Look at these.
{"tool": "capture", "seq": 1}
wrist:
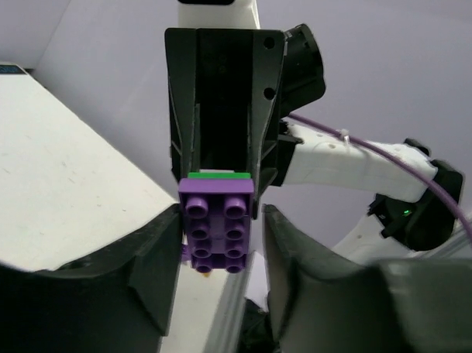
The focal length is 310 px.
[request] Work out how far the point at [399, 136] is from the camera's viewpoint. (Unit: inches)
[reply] 26 inches
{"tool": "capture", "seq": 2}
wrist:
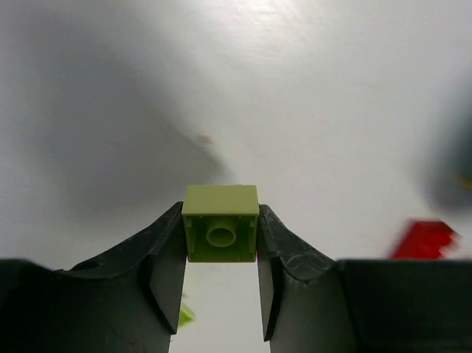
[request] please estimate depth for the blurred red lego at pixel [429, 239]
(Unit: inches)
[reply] 9 inches
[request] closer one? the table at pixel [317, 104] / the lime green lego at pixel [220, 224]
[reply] The lime green lego
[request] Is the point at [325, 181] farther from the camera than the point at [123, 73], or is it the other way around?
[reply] The point at [325, 181]
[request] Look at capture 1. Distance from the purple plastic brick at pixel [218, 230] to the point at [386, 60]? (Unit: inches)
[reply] 25 inches
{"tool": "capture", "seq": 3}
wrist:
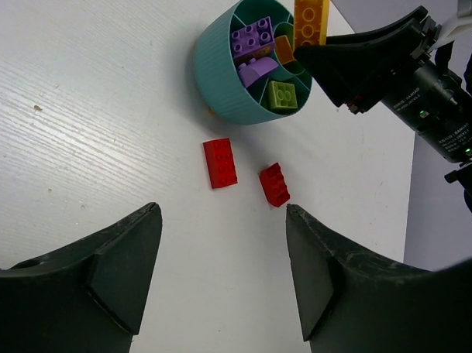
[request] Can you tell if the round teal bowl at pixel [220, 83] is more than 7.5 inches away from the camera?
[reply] Yes
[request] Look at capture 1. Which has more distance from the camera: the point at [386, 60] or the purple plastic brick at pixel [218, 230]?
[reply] The point at [386, 60]
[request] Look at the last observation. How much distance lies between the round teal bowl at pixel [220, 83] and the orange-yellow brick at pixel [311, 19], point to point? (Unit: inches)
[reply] 5 inches
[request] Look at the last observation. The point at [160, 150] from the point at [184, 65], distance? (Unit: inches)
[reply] 5 inches
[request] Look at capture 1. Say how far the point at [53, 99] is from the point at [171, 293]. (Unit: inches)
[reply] 30 inches
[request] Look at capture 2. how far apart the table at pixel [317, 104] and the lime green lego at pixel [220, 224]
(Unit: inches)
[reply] 3 inches
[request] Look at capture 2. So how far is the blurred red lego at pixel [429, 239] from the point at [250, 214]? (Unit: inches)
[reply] 7 inches
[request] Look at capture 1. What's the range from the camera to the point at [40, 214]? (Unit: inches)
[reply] 18 inches
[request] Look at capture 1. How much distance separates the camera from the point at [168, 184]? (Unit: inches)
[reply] 32 inches
